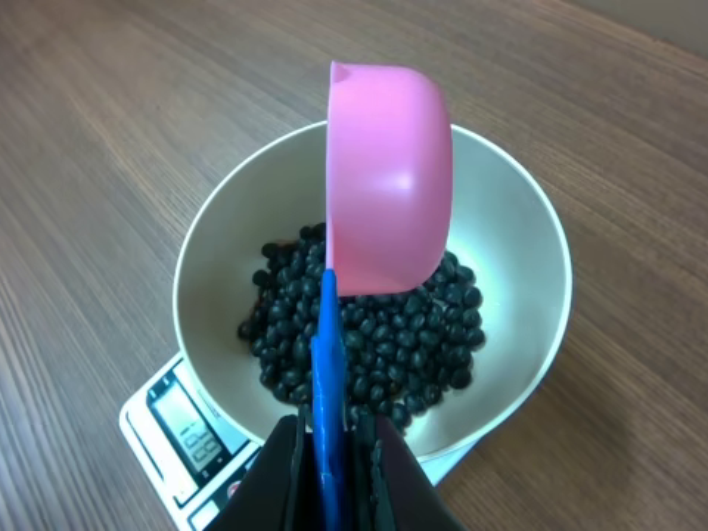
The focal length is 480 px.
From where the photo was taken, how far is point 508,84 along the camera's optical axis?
0.375 m

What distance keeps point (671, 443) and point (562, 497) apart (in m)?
0.062

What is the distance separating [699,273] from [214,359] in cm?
27.6

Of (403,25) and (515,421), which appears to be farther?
(403,25)

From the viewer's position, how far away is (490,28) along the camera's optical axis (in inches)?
16.07

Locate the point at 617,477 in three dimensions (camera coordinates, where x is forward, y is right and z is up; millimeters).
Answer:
(241, 131, -106)

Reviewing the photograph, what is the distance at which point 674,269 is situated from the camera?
0.287 m

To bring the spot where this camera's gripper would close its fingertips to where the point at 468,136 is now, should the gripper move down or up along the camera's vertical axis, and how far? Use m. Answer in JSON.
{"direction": "up", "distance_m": 0.095}

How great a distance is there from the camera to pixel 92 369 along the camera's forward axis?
0.311 metres

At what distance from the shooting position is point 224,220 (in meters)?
0.239

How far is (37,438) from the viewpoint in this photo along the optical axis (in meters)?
0.294

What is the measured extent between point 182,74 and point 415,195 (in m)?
0.397

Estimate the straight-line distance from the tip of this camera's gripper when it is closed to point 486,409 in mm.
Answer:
116

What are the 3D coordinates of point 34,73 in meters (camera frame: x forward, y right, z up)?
(0.482, -0.332, 0.200)

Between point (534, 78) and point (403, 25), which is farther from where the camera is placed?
point (403, 25)

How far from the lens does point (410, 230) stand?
12.8 centimetres

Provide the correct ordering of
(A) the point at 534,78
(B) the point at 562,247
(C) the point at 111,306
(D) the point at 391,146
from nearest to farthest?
(D) the point at 391,146 < (B) the point at 562,247 < (C) the point at 111,306 < (A) the point at 534,78

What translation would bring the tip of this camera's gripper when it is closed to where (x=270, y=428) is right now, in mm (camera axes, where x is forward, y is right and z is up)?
(99, -31, -32)

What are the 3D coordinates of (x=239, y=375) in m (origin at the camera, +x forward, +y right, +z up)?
(0.223, -0.054, -0.052)

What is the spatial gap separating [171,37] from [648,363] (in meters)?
0.492

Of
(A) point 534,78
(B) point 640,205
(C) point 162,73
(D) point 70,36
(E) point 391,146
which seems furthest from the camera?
(D) point 70,36

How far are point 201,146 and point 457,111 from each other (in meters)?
0.209

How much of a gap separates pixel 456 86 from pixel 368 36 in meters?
0.104

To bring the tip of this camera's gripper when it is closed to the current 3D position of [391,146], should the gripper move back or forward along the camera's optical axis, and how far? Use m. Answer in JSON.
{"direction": "forward", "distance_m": 0.028}

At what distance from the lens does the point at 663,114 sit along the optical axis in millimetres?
340

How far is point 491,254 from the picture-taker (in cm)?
25.1
